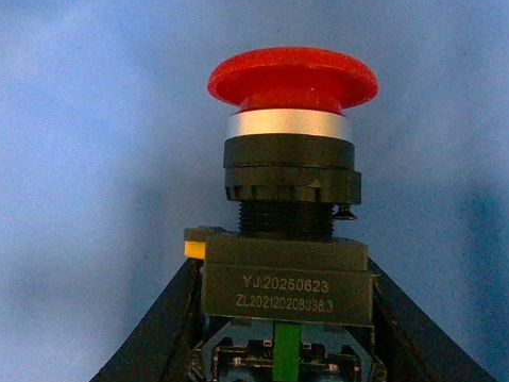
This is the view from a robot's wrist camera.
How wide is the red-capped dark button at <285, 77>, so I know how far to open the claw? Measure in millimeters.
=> Roughly 12 millimeters
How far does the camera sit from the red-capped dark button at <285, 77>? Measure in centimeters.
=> Roughly 8.4 centimeters
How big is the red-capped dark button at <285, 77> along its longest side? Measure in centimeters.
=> Roughly 3.4 centimeters
